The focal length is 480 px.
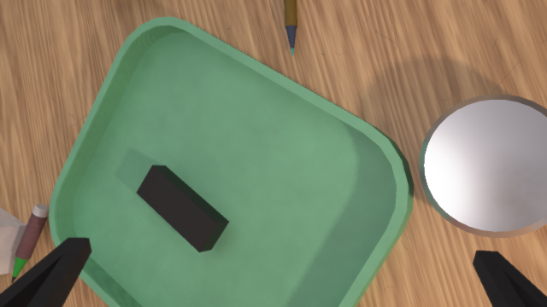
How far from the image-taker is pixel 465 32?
321 mm

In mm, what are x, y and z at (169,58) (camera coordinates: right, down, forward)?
(-92, -84, 423)

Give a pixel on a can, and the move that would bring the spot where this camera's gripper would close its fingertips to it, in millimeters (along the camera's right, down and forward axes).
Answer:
[488, 165], offset (124, -17, 161)

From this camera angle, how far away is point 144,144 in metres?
0.429

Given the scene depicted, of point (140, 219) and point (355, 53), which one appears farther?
point (140, 219)

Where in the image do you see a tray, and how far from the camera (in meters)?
(243,165), 0.384 meters

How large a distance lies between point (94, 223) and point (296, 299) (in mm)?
211

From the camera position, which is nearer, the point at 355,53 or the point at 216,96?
the point at 355,53

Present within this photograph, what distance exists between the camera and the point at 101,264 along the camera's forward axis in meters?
0.441

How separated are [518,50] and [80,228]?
39.6cm

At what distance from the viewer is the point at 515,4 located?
0.309 metres

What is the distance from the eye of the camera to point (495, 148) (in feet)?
0.909

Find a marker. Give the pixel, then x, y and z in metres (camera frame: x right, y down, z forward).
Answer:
(30, 237), at (-0.239, 0.083, 0.469)

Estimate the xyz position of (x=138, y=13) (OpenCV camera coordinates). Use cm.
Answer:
(-12.6, -13.1, 44.5)

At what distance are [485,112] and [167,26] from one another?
25.9cm

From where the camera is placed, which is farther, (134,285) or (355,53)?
(134,285)

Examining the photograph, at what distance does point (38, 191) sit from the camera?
19.18 inches

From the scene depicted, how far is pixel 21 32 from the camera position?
0.514 m

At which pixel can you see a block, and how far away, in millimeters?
[182,208], 384 millimeters

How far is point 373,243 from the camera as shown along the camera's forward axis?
33.5 cm

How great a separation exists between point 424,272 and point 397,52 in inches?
6.08
